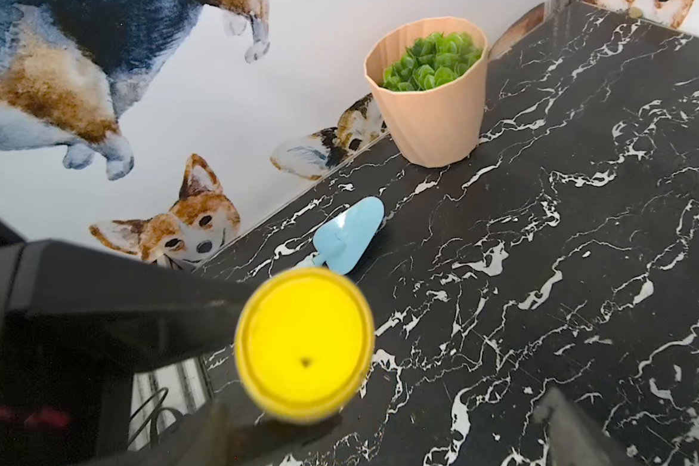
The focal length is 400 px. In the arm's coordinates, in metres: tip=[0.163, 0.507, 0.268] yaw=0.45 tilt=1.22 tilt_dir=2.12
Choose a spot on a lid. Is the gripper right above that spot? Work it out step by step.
Lid: at (305, 345)
Going straight down, the gripper lands at: (391, 422)
Gap right in the picture: about -0.014 m
Gap up in the picture: about 0.009 m
Picture right, in the arm's axes = (cos(yaw), sin(yaw)) = (cos(0.45), sin(0.45)) = (0.900, 0.435)
Picture up, in the arm's axes = (-sin(yaw), cos(yaw)) = (-0.435, 0.900)
Move = gap right * picture right + gap up * picture up = -0.014 * (0.900, 0.435) + 0.009 * (-0.435, 0.900) = (-0.017, 0.002) m
Target = tip + move = (0.163, 0.507) + (-0.017, 0.002) = (0.146, 0.509) m
Distance to move = sqrt((-0.017)^2 + 0.002^2) = 0.017 m
Lined up (within 0.02 m)? 0.017 < 0.02, so yes
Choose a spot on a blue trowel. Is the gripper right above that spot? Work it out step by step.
Blue trowel: at (350, 234)
Going straight down, the gripper lands at: (391, 422)
Gap right in the picture: about -0.106 m
Gap up in the picture: about 0.240 m
Picture right, in the arm's axes = (cos(yaw), sin(yaw)) = (cos(0.45), sin(0.45)) = (0.900, 0.435)
Picture up, in the arm's axes = (-sin(yaw), cos(yaw)) = (-0.435, 0.900)
Move = gap right * picture right + gap up * picture up = -0.106 * (0.900, 0.435) + 0.240 * (-0.435, 0.900) = (-0.200, 0.170) m
Target = tip + move = (0.163, 0.507) + (-0.200, 0.170) = (-0.037, 0.677) m
Distance to move = sqrt((-0.200)^2 + 0.170^2) = 0.262 m
Lined up (within 0.02 m)? 0.262 >= 0.02, so no
